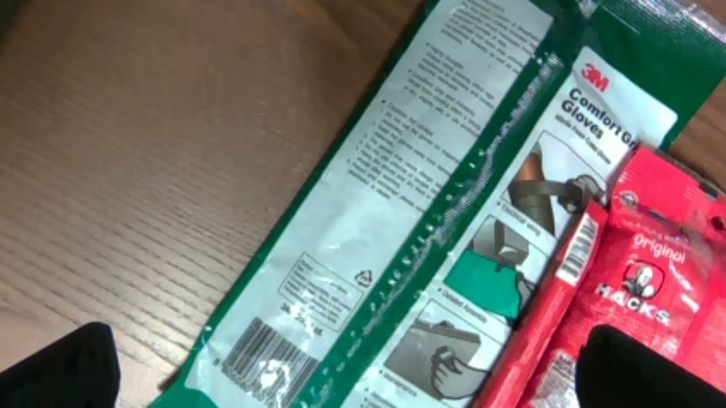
Input: With the wrist camera held in place, toward which side should the red snack packet seen at (692, 280) be moved to centre it horizontally in the image?
Options: left | right
Output: left
Input: If you start at the white barcode seen at (268, 366) and move toward the red snack packet seen at (692, 280) in the picture, do you go down or up?
Options: up | down
Output: up
Input: With the red snack packet seen at (692, 280) as the goal, is the required motion of the white barcode seen at (268, 366) to the left or to the right in the image?
Options: right | left
Output: right
Input: is a 1cm opening between the fingers too small for the white barcode seen at (268, 366)?
Options: Yes | No
Output: Yes
